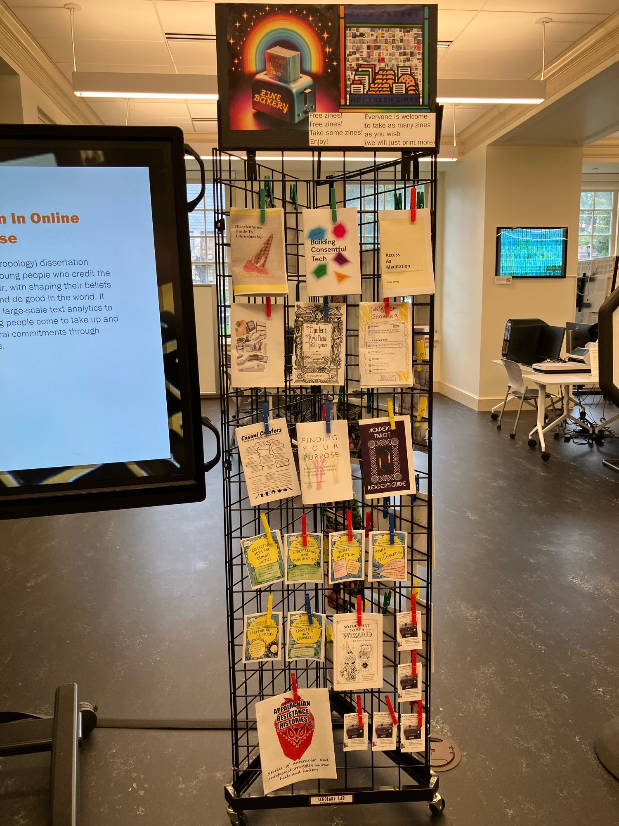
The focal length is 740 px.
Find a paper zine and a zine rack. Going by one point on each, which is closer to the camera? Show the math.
Paper zine: pixel (331, 252), depth ≈ 191.8 cm
Zine rack: pixel (327, 516), depth ≈ 212.3 cm
Compare the depths: 191.8 < 212.3
Closer: paper zine
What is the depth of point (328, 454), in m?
1.976
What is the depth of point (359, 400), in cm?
204.9
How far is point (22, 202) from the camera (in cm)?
163.0
